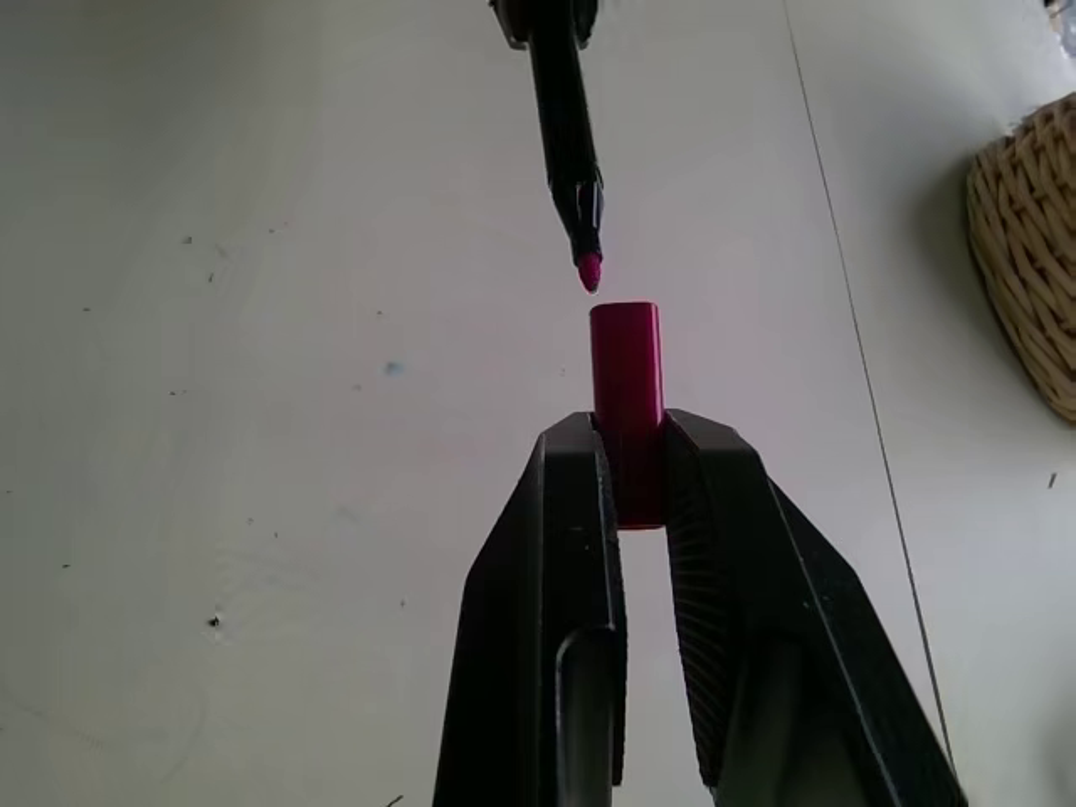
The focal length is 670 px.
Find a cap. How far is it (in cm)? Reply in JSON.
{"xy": [626, 379], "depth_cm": 9.8}
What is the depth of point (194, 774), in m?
0.127
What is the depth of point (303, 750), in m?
0.138
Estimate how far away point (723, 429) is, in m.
0.090
